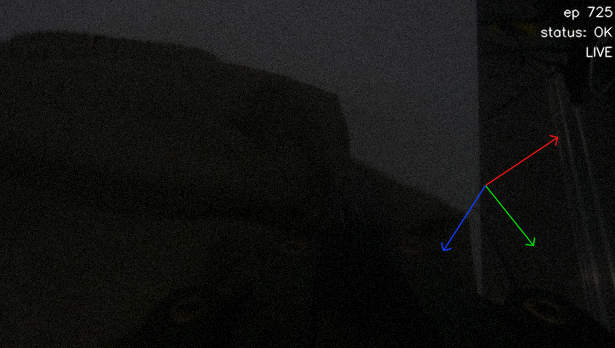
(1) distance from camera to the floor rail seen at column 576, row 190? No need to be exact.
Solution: 864 mm.
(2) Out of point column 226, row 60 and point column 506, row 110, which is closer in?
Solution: Point column 226, row 60.
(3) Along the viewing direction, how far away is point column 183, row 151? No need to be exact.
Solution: 139 mm.
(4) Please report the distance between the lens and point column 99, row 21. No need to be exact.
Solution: 244 mm.
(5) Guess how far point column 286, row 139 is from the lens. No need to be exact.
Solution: 147 mm.
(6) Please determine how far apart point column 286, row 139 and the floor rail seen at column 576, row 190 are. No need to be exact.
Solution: 1042 mm.
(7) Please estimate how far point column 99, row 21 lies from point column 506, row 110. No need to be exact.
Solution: 1073 mm.
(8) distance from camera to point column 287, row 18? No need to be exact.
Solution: 235 mm.
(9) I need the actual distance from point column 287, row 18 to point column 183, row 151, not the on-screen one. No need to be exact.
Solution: 150 mm.
